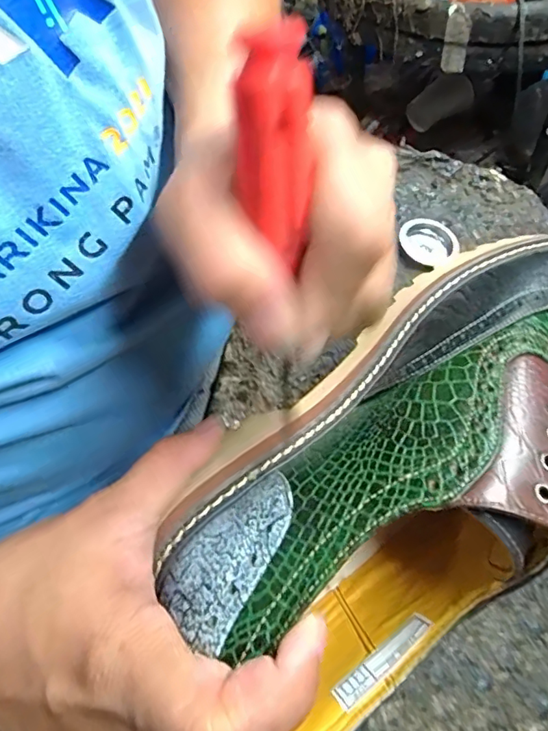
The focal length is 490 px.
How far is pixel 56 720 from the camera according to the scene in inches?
6.56

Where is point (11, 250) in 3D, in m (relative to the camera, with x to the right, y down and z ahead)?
(-0.093, -0.042, 0.179)

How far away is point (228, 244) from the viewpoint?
149 mm

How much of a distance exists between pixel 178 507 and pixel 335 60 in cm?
63.0

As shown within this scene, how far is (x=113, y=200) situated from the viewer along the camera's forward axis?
0.628 ft

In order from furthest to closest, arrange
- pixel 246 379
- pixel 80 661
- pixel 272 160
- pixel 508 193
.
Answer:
pixel 508 193
pixel 246 379
pixel 80 661
pixel 272 160

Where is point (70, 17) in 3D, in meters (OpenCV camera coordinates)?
(-0.069, -0.119, 0.160)

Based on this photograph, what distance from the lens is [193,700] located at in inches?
5.69

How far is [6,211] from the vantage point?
0.567 feet

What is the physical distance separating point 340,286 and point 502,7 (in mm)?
506

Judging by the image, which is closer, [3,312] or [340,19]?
[3,312]

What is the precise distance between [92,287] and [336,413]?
0.120 meters

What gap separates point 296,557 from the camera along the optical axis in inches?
6.83

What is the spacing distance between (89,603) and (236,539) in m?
0.050

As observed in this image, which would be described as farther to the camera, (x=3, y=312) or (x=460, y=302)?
(x=460, y=302)

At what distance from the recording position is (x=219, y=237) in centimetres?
15.0

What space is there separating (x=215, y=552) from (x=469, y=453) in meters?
0.098

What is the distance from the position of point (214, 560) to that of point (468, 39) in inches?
22.36

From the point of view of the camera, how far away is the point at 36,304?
193 mm

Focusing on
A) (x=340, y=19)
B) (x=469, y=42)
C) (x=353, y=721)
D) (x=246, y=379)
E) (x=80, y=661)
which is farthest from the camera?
(x=340, y=19)

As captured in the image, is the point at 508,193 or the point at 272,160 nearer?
the point at 272,160

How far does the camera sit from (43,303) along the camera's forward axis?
0.636ft

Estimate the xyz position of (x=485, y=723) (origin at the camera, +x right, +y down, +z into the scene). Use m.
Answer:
(0.105, 0.174, 0.258)
